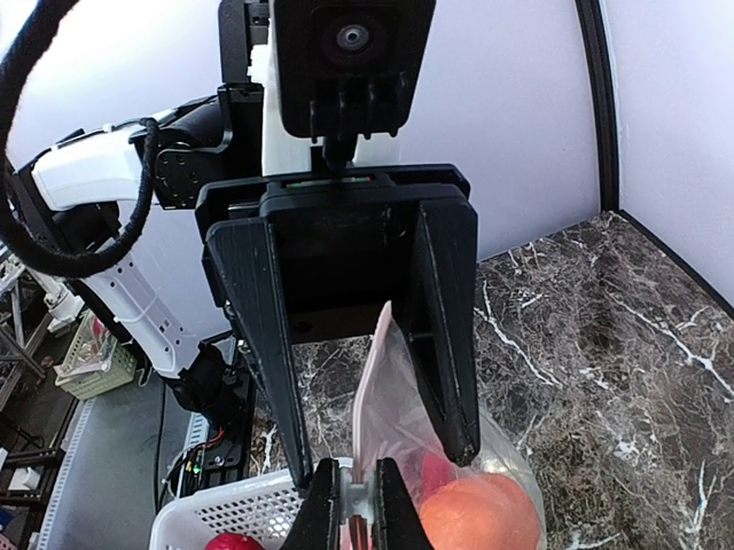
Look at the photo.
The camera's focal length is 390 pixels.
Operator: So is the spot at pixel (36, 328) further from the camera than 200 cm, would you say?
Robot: Yes.
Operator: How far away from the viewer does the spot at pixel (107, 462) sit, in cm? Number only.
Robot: 57.6
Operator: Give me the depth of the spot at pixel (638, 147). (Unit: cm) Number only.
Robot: 51.6
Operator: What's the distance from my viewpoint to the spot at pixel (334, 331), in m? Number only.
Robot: 0.163
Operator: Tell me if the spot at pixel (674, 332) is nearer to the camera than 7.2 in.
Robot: No.
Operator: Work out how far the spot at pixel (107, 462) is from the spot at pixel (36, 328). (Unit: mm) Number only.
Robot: 3485
